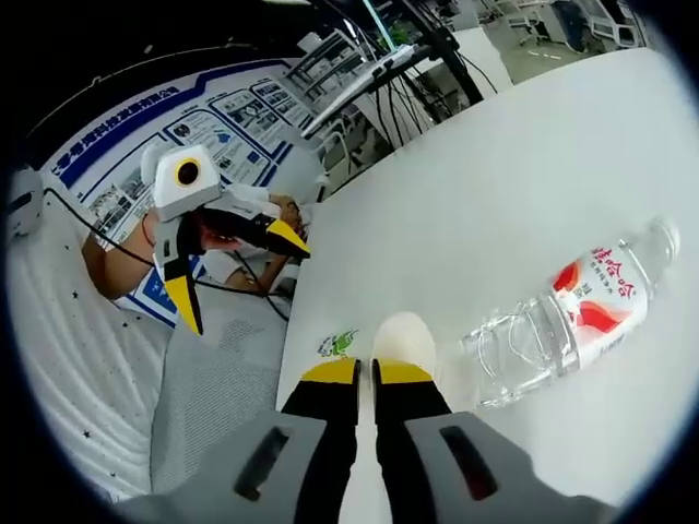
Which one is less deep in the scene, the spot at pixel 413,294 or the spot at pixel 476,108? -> The spot at pixel 413,294
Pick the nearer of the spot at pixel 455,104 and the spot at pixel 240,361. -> The spot at pixel 240,361
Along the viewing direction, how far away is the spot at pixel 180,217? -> About 17.7 centimetres
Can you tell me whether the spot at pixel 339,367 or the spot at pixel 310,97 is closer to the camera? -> The spot at pixel 339,367
